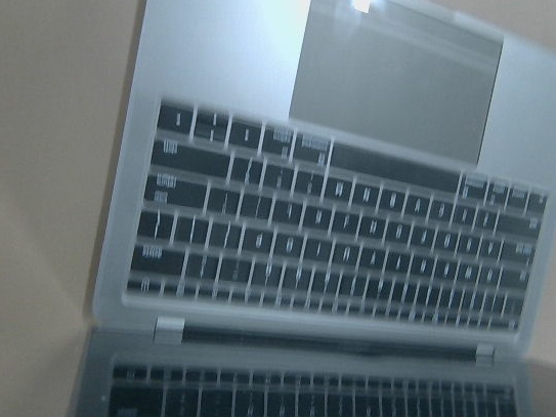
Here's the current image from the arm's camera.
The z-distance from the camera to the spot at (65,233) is 25 centimeters.
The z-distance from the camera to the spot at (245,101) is 26 centimeters.
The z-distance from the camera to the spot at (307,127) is 28 centimeters.
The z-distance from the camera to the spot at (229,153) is 26 centimeters.
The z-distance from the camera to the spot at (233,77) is 26 centimeters.
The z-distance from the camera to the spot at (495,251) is 33 centimeters.
